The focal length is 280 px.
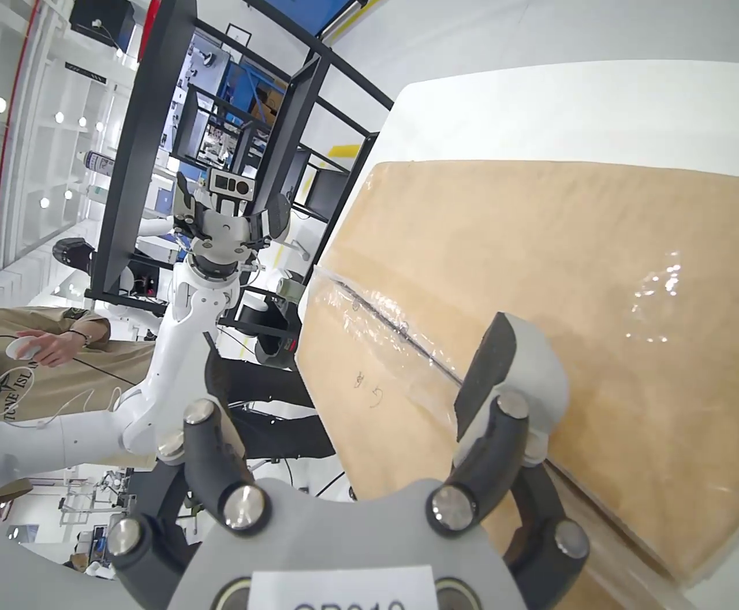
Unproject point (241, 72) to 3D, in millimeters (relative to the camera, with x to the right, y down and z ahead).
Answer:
(-968, -1833, 2156)

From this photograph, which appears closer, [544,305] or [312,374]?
[544,305]

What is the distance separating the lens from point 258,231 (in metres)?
0.35

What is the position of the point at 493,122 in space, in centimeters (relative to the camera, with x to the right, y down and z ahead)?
(18.5, -24.9, 38.0)

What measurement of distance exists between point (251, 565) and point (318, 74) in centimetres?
81.8

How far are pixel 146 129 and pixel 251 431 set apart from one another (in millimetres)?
859

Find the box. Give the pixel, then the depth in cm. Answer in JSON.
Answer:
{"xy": [548, 259], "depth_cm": 13.6}

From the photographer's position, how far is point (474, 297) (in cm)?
15.6

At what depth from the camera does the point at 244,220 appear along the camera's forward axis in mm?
358

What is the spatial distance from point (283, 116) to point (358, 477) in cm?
100.5

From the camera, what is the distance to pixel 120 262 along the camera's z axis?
768mm

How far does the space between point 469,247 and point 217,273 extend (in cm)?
35.1

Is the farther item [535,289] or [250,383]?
[250,383]

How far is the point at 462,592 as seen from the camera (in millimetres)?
49

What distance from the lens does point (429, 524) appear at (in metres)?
0.06

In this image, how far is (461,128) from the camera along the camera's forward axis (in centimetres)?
43.0

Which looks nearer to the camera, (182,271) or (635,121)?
(635,121)

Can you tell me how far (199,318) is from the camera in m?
0.44
